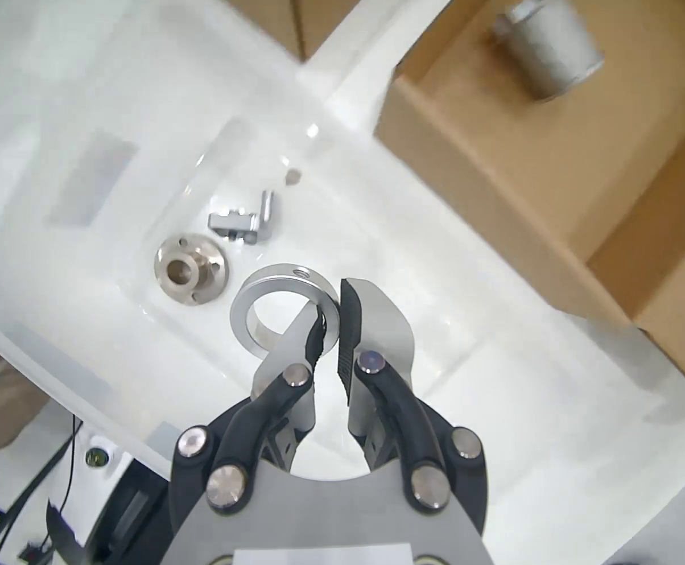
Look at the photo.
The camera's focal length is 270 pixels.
viewer distance to the small angular grey bracket seen at x=246, y=221	20.4 cm
the surface at x=240, y=138 depth value	20.4 cm
measured distance the small angular grey bracket seen at x=246, y=221 to the surface at x=140, y=339	13.9 cm
the round flanged hub seen at x=189, y=268 depth from viewpoint	20.6 cm
